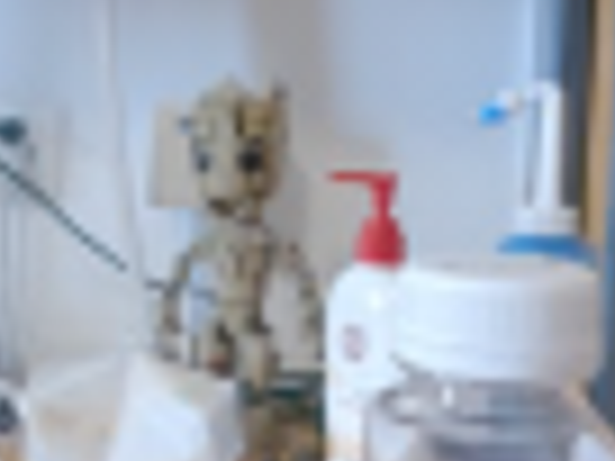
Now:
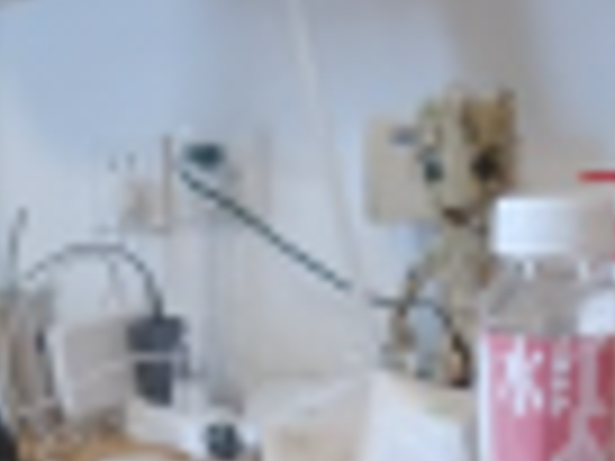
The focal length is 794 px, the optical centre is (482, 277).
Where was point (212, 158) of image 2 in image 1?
[14, 134]
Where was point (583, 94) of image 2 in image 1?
[371, 95]
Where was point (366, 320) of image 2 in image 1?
[140, 303]
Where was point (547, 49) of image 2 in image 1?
[340, 48]
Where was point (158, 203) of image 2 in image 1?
out of view
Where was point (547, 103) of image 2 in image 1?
[335, 101]
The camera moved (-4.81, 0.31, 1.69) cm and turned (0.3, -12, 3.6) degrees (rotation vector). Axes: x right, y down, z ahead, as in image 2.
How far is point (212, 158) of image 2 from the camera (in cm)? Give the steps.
Same point in image 1: (14, 134)
Lens distortion: too large to triangulate
Estimated depth ≈ 64.5 cm
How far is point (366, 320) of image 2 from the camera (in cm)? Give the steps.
Same point in image 1: (140, 303)
Lens distortion: too large to triangulate
Estimated depth ≈ 66.3 cm
